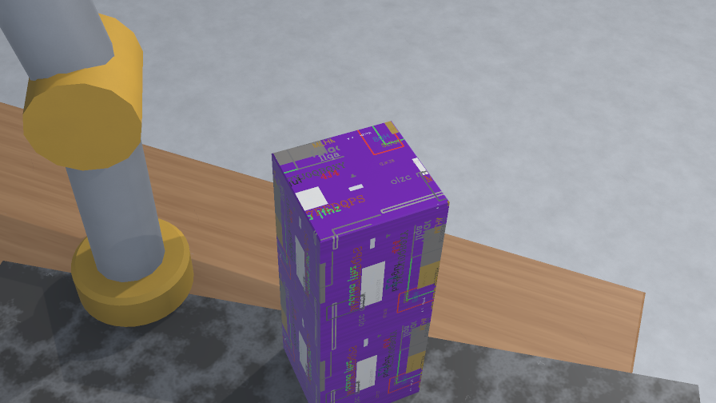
Camera-to-box located at (357,264) range, in meters? Reply in plain English.
Seen from the camera, the box located at (357,264) lies at a depth of 0.457 meters.
Identify whichever of the spot at (646,165) and the spot at (419,382) lies farther from the camera. Reply in plain English.
Of the spot at (646,165) and the spot at (419,382), the one farther from the camera is the spot at (646,165).
How far does the spot at (149,263) lie from the point of view of this shot, in meters? Reply in plain English.
Looking through the camera, the spot at (149,263) is about 0.613 meters away.
Give me the depth of the spot at (347,227). Measure in meters. Reply in plain English.
The spot at (347,227) has a depth from the camera of 0.437 meters.
What's the as-the-crow-flies distance from the box located at (357,264) to the spot at (149,263), in meters? Reply in plain English.
A string stretched from the box located at (357,264) to the spot at (149,263) would measure 0.221 meters.
Of the spot at (329,388) and the spot at (480,105), is the latter farther from the camera? Yes or no?
yes
Is the spot at (617,133) more distant from the camera than 1.4 meters? Yes or no?
yes
